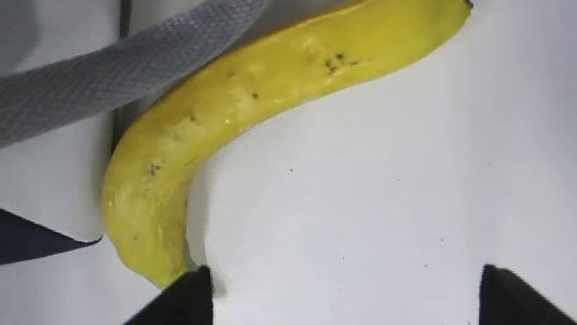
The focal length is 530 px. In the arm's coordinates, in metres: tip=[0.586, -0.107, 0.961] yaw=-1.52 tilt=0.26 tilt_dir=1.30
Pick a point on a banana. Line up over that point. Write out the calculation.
Banana: at (362, 40)
Spot straight below the gripper: (411, 142)
Gap right in the image ~ -0.018 m
Gap up in the image ~ 0.051 m
Image right, in the arm's axes = (cos(yaw), sin(yaw)) = (cos(-1.52), sin(-1.52)) = (0.051, -0.999)
Image up, in the arm's axes = (-sin(yaw), cos(yaw)) = (0.999, 0.051)
Move = gap right * image right + gap up * image up = -0.018 * (0.051, -0.999) + 0.051 * (0.999, 0.051) = (0.050, 0.021) m
Target = tip + move = (0.586, -0.107) + (0.050, 0.021) = (0.636, -0.086) m
Length of the move = sqrt(0.050**2 + 0.021**2) = 0.054 m
Lined up before the move (within 0.02 m)? 0.054 >= 0.02, so no
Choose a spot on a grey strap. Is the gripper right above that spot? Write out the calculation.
Grey strap: at (46, 97)
Spot straight below the gripper: (411, 142)
Gap right in the image ~ -0.095 m
Gap up in the image ~ 0.038 m
Image right, in the arm's axes = (cos(yaw), sin(yaw)) = (cos(-1.52), sin(-1.52)) = (0.051, -0.999)
Image up, in the arm's axes = (-sin(yaw), cos(yaw)) = (0.999, 0.051)
Move = gap right * image right + gap up * image up = -0.095 * (0.051, -0.999) + 0.038 * (0.999, 0.051) = (0.033, 0.097) m
Target = tip + move = (0.586, -0.107) + (0.033, 0.097) = (0.619, -0.010) m
Length of the move = sqrt(0.033**2 + 0.097**2) = 0.102 m
Lined up (within 0.02 m)? 0.102 >= 0.02, so no
